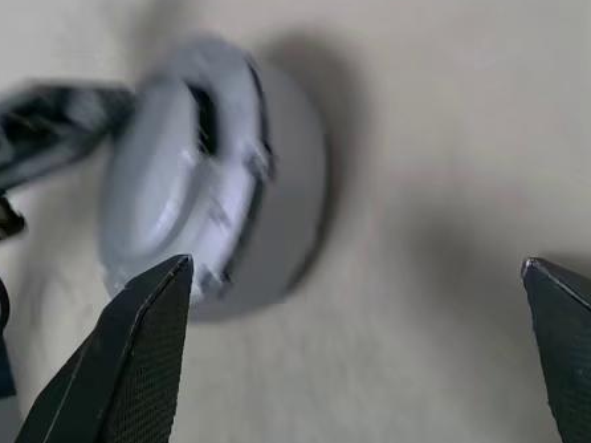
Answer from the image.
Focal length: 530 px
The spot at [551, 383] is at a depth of 8.7cm.
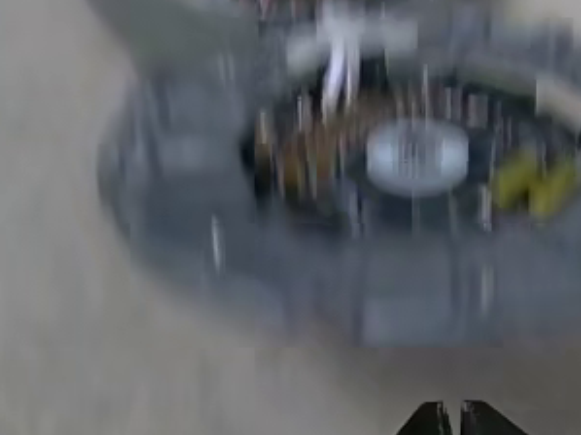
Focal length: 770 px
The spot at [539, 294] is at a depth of 10.2cm.
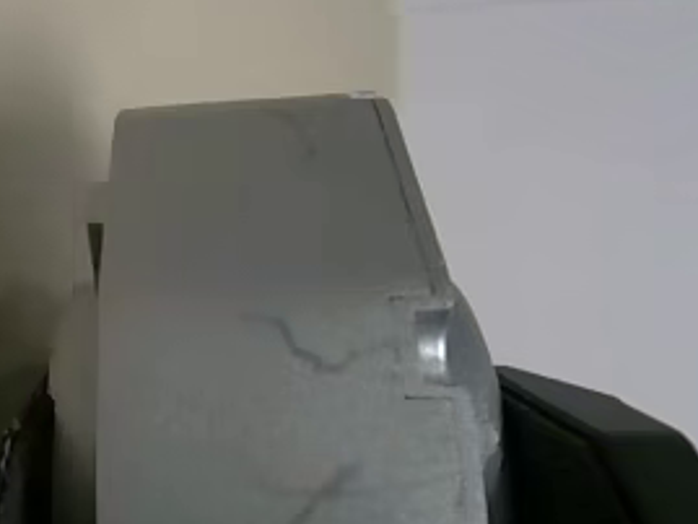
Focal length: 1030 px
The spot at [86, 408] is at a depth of 8.0cm.
